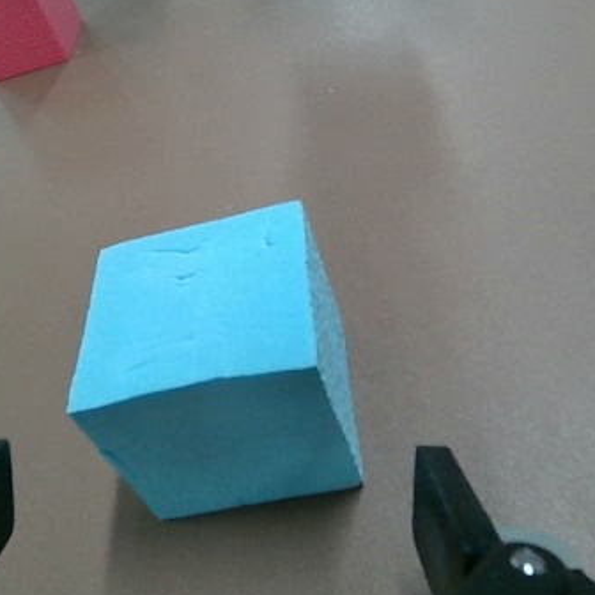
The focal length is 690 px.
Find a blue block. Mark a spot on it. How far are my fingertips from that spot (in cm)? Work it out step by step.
Where the fingertips would meet: pixel (219, 459), depth ≈ 16.4 cm
Blue block: pixel (211, 383), depth ≈ 16.5 cm
Forward = object depth − fingertip depth = 16.5 − 16.4 = 0.1 cm
Right of the fingertips ≈ -0.2 cm
Down from the fingertips ≈ -1.8 cm
Straight-line distance = √(forward² + right² + down²) = √(0.1² + (-0.2)² + (-1.8)²) = 1.8 cm
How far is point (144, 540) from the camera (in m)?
0.20
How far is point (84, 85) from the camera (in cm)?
43.1
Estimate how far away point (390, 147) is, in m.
0.30
